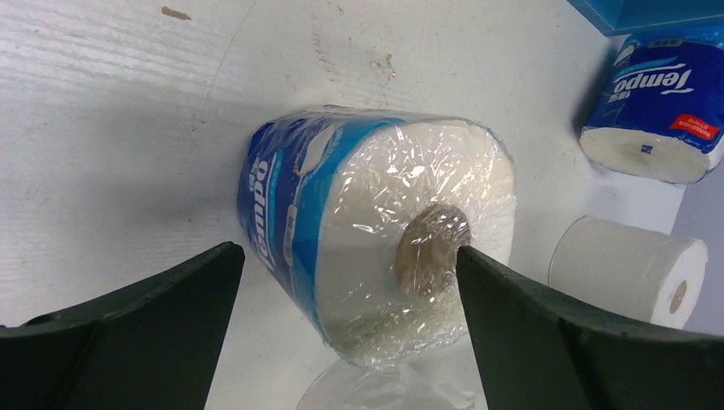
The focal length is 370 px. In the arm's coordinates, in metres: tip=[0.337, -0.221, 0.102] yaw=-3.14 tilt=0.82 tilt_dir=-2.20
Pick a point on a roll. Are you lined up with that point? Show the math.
Roll: pixel (627, 268)
Where the gripper would land, going straight down: (347, 251)
Gap right in the picture ~ 0.321 m
Gap up in the picture ~ -0.088 m
Picture right, in the arm's axes = (cos(yaw), sin(yaw)) = (cos(-3.14), sin(-3.14)) = (-1.000, -0.002)
Picture up, in the arm's axes = (-sin(yaw), cos(yaw)) = (0.002, -1.000)
Move = gap right * picture right + gap up * picture up = 0.321 * (-1.000, -0.002) + (-0.088) * (0.002, -1.000) = (-0.321, 0.087) m
Goal = tip + move = (0.337, -0.221) + (-0.321, 0.087) = (0.016, -0.134) m
Length of the move = sqrt((-0.321)**2 + 0.087**2) = 0.333 m
Lined up (within 0.02 m)? 0.333 >= 0.02, so no
